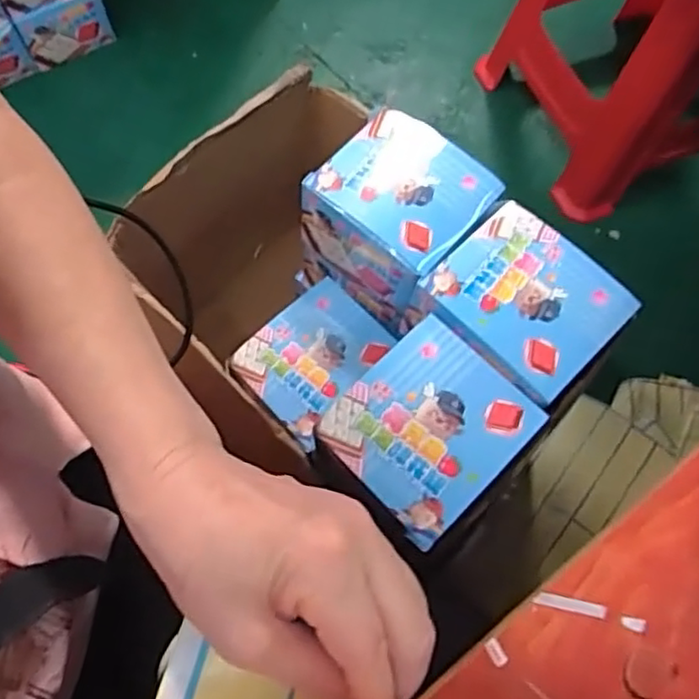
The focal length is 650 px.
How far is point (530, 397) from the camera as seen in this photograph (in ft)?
2.08

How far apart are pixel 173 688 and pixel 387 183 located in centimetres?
54.6

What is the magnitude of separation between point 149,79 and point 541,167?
0.79 m

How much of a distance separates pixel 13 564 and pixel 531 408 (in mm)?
455

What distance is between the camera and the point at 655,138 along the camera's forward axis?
3.417 feet

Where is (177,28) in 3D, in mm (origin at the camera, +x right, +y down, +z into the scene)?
(-361, -674, 1278)

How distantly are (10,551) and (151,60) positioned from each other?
1.18 meters

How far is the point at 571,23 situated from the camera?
1.28 m

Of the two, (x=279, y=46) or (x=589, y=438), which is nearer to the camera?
(x=589, y=438)

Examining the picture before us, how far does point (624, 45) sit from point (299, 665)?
4.823 feet

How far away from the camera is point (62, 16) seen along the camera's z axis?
3.708 feet

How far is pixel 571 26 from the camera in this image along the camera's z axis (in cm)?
128.2

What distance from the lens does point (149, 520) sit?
254mm

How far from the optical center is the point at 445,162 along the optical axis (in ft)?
2.32

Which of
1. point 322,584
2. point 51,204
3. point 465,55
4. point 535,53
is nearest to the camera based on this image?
point 322,584

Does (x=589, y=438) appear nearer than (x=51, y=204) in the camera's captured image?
No

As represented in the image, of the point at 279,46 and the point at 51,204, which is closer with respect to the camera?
the point at 51,204

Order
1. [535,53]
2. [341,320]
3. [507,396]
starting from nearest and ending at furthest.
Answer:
[507,396] → [341,320] → [535,53]

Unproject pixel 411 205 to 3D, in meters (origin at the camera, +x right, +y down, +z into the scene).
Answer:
(0.062, -0.154, 0.686)

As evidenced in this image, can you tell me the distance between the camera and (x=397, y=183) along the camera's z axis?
2.303 feet

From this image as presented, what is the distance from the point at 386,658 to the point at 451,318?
1.438 ft

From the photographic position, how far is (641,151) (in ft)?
3.46

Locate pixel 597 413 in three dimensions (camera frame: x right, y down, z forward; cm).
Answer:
(36.0, 8.8, 102.9)
